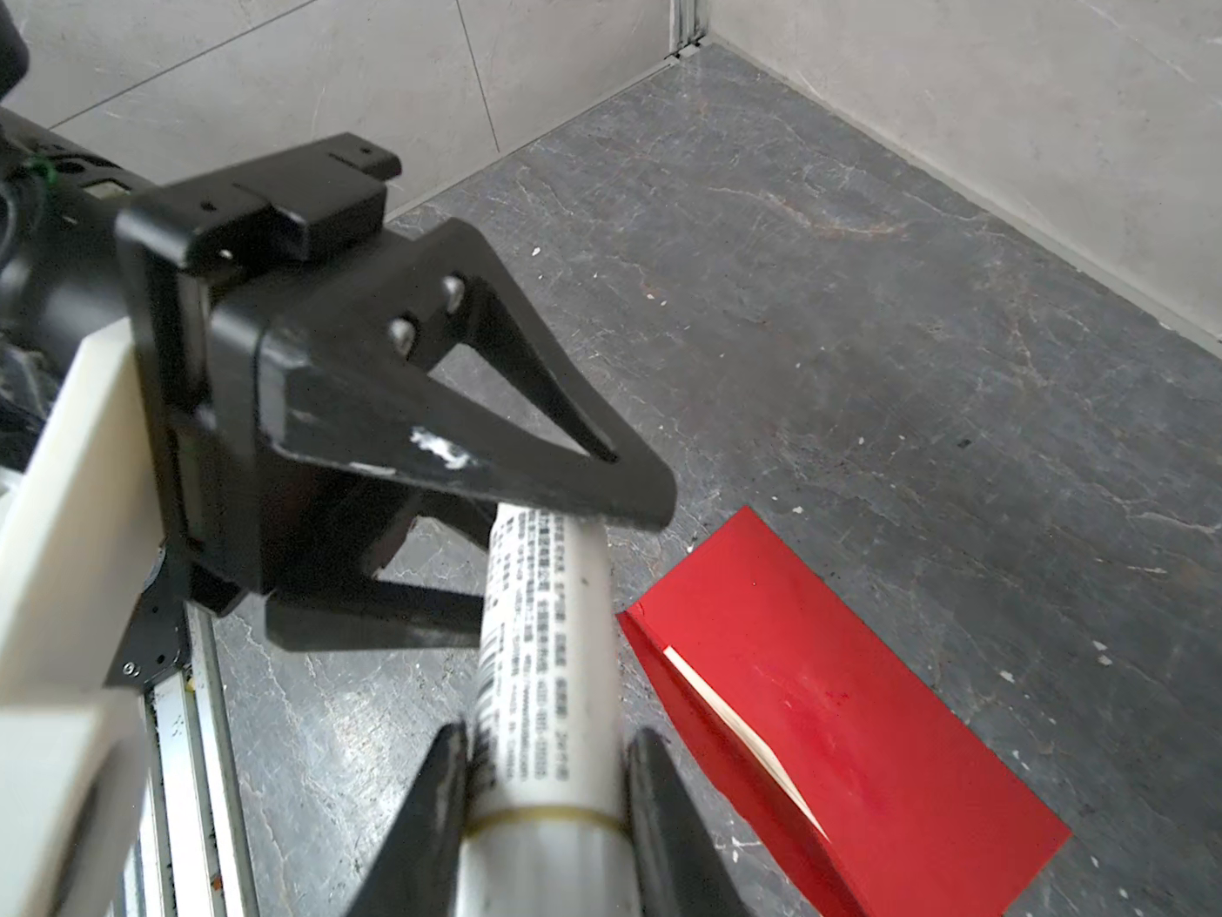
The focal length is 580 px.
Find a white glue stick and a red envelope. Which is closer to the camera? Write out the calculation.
White glue stick: pixel (547, 873), depth ≈ 7.2 cm
Red envelope: pixel (935, 841), depth ≈ 30.2 cm
Compare the depths: 7.2 < 30.2
Closer to the camera: white glue stick
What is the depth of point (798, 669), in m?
0.353
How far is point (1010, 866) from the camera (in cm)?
29.2
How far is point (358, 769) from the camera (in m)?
0.373
